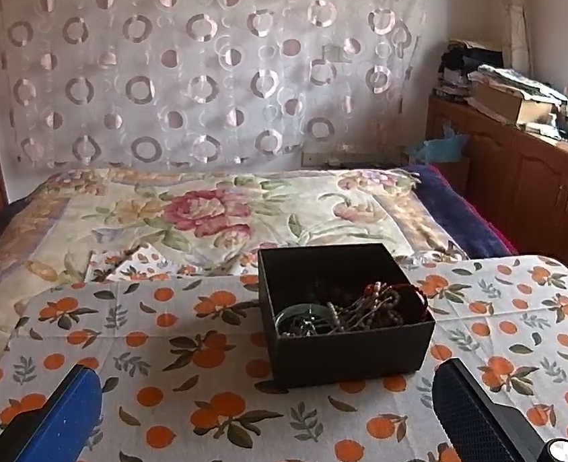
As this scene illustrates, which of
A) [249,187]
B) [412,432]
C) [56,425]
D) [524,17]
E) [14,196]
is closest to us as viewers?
[56,425]

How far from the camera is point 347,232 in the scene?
113.2cm

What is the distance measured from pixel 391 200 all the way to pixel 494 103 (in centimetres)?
91.5

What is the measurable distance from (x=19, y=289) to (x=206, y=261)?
45.0cm

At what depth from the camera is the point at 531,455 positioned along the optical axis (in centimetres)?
6.2

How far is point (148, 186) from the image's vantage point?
1.367 metres

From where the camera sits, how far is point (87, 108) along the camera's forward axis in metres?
1.923

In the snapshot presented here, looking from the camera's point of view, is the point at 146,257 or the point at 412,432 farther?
the point at 146,257

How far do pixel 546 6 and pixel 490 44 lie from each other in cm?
45.5

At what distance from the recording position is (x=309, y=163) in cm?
230.7

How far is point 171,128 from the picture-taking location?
2069 millimetres

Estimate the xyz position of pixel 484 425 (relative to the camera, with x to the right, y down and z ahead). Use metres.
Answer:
(0.045, 0.042, 0.077)

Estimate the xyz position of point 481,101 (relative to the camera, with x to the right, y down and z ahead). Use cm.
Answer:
(99.7, -65.9, 185.0)

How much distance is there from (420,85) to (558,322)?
2107 millimetres

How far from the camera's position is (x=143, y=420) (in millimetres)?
276

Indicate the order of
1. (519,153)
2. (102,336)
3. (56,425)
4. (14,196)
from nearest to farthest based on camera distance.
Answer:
(56,425)
(102,336)
(519,153)
(14,196)

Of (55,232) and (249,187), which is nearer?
(55,232)

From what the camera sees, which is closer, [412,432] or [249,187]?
[412,432]

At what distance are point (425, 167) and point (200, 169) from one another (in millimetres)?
1197

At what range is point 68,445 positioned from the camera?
3.24 inches

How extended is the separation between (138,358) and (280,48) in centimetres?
197.1

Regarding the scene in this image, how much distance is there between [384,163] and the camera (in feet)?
7.622

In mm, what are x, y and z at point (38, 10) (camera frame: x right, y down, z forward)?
(-1230, -1144, 1619)
